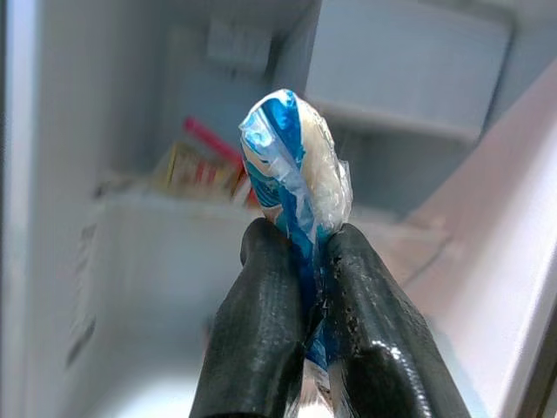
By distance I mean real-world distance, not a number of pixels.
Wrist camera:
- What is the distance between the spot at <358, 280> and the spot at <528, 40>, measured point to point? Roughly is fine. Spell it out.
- thirty-five centimetres
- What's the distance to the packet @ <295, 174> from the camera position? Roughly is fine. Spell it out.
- eight centimetres
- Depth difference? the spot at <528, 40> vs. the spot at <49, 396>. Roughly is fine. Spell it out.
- seven centimetres
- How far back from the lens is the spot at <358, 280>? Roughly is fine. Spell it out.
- seven centimetres
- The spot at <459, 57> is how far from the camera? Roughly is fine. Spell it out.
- thirty-one centimetres
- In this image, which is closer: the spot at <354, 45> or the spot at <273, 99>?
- the spot at <273, 99>
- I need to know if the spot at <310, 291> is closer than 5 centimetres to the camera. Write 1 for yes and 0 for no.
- 0
